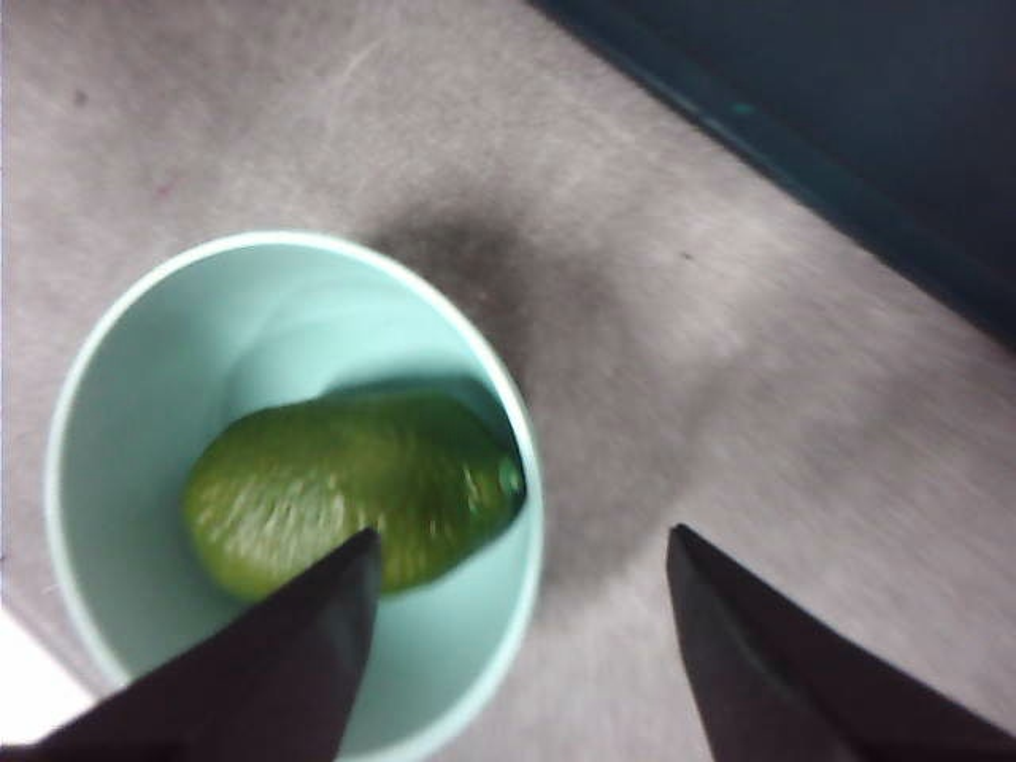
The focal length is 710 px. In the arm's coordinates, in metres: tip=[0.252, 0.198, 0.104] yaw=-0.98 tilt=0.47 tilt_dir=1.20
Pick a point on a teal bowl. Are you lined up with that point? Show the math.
Teal bowl: pixel (251, 321)
Going straight down, the gripper lands at: (598, 489)
Error right in the image ≈ -0.088 m
Error up in the image ≈ 0.043 m
Image right, in the arm's axes = (cos(yaw), sin(yaw)) = (cos(-0.98), sin(-0.98)) = (0.557, -0.830)
Image up, in the arm's axes = (-sin(yaw), cos(yaw)) = (0.830, 0.557)
Move = error right * image right + error up * image up = -0.088 * (0.557, -0.830) + 0.043 * (0.830, 0.557) = (-0.013, 0.097) m
Goal = tip + move = (0.252, 0.198) + (-0.013, 0.097) = (0.239, 0.295) m
Distance to move = sqrt((-0.013)^2 + 0.097^2) = 0.098 m
Lined up (within 0.02 m)? 0.098 >= 0.02, so no
